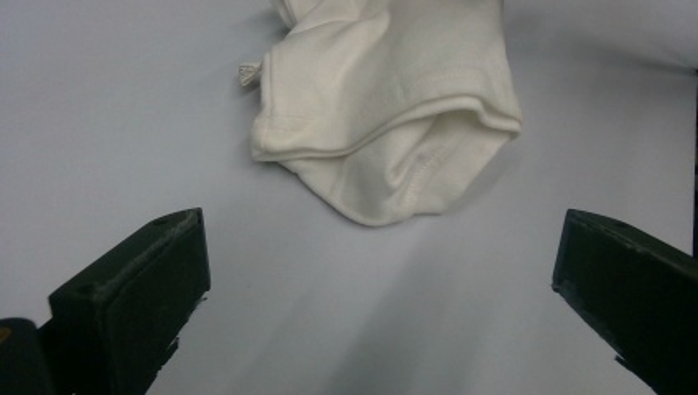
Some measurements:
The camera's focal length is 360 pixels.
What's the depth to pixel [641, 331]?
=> Looks like 6.2 centimeters.
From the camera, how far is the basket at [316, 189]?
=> I can't tell, because I don't see any basket.
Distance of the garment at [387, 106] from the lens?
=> Looks like 15.6 centimeters.
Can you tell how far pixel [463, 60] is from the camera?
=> Its depth is about 15.5 centimeters.
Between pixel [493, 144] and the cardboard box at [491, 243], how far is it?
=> I can't find the cardboard box in this picture.
